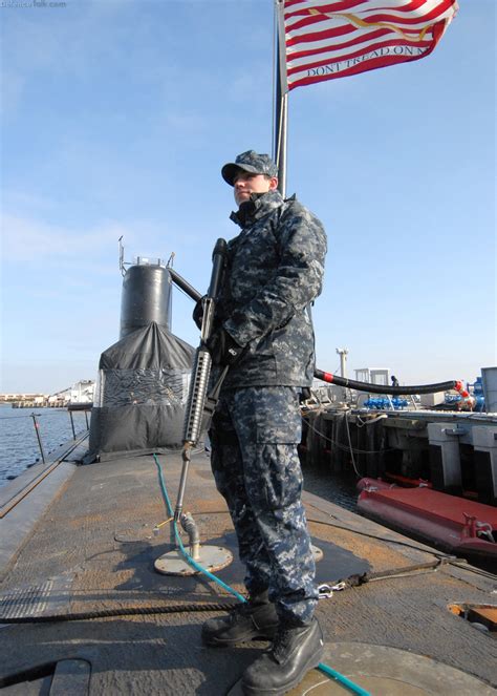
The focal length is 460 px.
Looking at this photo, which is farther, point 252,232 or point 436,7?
point 436,7

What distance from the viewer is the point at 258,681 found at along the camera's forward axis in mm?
1675

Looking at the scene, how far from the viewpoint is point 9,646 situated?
208 centimetres

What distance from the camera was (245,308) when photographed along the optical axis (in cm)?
201

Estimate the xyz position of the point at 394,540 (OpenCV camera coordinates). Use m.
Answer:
(1.15, 1.51, 3.61)

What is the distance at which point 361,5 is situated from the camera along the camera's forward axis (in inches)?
221

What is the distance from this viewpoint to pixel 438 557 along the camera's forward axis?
313cm

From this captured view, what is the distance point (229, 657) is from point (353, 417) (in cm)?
1301

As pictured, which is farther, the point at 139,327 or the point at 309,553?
the point at 139,327

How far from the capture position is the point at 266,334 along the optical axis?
2.07 m

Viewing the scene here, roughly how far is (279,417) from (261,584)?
82 cm

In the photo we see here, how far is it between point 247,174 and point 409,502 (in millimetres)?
6399

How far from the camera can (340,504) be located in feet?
35.2

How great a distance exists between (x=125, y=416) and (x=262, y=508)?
6678 mm

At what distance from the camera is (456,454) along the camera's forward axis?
9.13m

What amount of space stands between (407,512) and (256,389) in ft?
19.7

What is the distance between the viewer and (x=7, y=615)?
2.34 metres

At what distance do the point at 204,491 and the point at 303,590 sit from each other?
3634mm

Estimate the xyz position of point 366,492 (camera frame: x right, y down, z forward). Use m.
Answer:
(2.23, 2.73, 8.67)

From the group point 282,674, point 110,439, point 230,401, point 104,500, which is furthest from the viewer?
point 110,439

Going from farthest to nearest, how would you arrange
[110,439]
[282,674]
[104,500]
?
[110,439] → [104,500] → [282,674]

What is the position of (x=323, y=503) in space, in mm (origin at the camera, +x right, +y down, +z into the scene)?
(872, 1806, 5348)

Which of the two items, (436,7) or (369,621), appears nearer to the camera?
(369,621)
